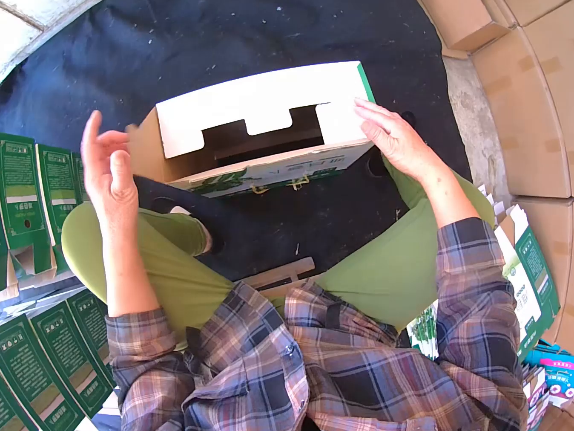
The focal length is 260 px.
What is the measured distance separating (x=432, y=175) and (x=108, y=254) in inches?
15.91

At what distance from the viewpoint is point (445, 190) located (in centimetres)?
28.2

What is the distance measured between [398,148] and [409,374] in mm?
264

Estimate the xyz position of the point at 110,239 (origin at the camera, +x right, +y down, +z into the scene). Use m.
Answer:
(-0.198, 0.026, 0.245)

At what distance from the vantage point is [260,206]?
2.326ft

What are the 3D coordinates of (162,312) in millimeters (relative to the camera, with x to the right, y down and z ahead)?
(-171, 134, 314)

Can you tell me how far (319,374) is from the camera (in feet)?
0.672

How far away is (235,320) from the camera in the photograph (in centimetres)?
38.1

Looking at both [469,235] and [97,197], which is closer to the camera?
[97,197]

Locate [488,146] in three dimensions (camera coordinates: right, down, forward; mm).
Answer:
(766, -267, 745)

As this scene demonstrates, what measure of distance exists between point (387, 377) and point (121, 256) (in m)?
0.313

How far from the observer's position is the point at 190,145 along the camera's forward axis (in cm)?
37.6

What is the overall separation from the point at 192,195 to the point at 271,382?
1.924 feet

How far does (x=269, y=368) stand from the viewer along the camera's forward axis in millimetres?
239

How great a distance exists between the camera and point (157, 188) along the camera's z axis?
68.1 cm

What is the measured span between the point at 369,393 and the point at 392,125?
31.4 centimetres

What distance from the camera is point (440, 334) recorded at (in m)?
0.275

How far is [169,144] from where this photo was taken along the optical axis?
0.376 m

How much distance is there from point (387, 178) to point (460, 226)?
0.442 meters
